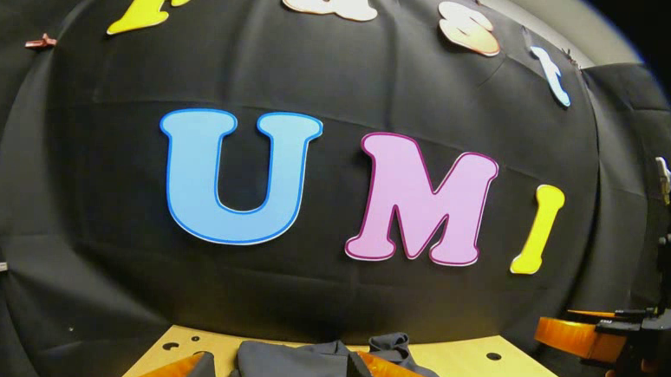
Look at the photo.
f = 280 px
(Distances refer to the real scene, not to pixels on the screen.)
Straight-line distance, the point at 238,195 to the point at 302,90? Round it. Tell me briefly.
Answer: approx 29 cm
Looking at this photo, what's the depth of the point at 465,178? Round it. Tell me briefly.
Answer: Maybe 61 cm.
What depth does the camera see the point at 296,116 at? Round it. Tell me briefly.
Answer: Somewhere near 56 cm.
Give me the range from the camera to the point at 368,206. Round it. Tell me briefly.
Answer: About 58 cm from the camera.
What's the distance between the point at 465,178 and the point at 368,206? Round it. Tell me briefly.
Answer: About 25 cm apart.
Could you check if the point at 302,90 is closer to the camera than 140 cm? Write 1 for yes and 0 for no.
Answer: 1
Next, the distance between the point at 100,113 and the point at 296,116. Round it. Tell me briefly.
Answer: Approximately 48 cm.
